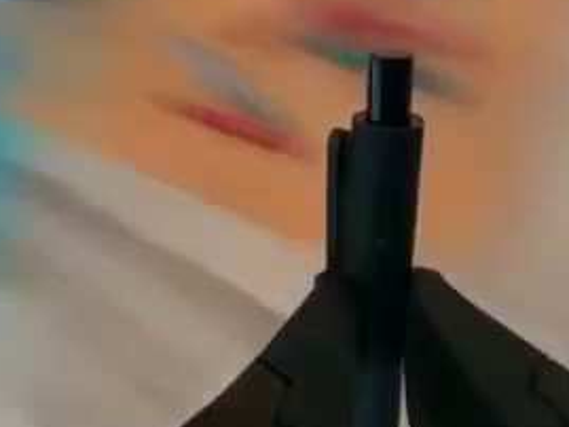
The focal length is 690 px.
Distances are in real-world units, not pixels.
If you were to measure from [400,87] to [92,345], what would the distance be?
0.342 metres

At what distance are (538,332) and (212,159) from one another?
179mm

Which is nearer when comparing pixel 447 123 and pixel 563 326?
pixel 563 326

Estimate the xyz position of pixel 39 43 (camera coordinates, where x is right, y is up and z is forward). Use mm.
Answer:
(-159, 111, 447)

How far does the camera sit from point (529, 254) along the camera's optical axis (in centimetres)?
25.6

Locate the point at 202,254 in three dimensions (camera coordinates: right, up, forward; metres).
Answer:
(-0.041, -0.021, 0.352)

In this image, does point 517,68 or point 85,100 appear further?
point 85,100

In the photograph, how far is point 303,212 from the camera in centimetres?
31.6

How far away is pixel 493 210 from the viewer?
0.264 meters

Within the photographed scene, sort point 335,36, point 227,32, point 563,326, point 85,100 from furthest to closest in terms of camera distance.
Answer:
point 85,100 > point 227,32 > point 335,36 > point 563,326

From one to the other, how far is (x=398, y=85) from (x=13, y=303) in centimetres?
40.5

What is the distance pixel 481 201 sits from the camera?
0.268 meters

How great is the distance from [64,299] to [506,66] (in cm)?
28.4

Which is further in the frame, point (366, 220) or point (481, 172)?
point (481, 172)

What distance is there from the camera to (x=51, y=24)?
44.1 cm

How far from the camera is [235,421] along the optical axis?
6.2 cm

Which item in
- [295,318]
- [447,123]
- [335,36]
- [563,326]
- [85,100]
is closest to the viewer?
[295,318]

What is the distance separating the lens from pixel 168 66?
0.375 metres

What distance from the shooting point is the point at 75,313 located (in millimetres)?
406

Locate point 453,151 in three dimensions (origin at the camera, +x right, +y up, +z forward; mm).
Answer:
(69, 26, 276)

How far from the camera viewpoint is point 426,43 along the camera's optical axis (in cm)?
28.6

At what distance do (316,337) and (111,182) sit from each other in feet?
1.090

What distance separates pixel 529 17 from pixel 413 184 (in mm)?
198
